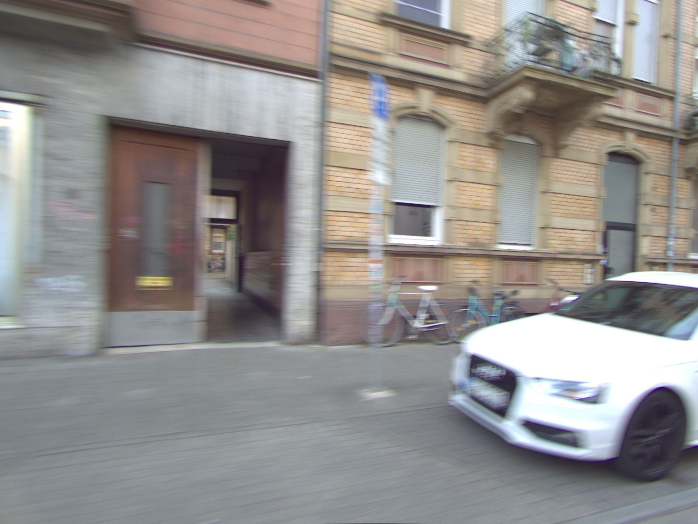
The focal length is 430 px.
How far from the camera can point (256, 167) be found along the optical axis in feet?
39.0

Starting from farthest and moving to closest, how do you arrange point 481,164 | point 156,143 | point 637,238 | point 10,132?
point 637,238 → point 481,164 → point 156,143 → point 10,132

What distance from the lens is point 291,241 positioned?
6.65 meters

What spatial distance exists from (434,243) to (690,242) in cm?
745

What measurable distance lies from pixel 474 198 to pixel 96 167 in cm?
592

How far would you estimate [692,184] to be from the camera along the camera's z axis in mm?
10334

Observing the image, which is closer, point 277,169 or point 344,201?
point 344,201

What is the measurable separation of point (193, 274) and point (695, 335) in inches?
239

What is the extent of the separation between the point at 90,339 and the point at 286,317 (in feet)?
8.36

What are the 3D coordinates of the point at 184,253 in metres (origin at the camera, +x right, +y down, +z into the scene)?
(-2.41, -0.12, 6.53)

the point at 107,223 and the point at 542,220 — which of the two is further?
the point at 542,220

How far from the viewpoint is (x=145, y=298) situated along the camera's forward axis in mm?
6400

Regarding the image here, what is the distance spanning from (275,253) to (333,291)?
173 cm

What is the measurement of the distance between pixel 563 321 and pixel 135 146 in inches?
232

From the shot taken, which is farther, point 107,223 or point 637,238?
point 637,238

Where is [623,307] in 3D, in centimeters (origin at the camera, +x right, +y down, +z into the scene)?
(324, 51, 485)

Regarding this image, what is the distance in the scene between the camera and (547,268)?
8.37 meters

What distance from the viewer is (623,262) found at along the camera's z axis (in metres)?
9.58

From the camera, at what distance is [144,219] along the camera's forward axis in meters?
6.31

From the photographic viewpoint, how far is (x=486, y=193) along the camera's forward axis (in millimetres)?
7802

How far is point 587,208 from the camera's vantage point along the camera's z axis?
8.69 metres

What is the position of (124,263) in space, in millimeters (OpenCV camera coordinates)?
(-3144, 30, 6282)

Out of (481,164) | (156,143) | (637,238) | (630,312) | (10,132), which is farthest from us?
(637,238)
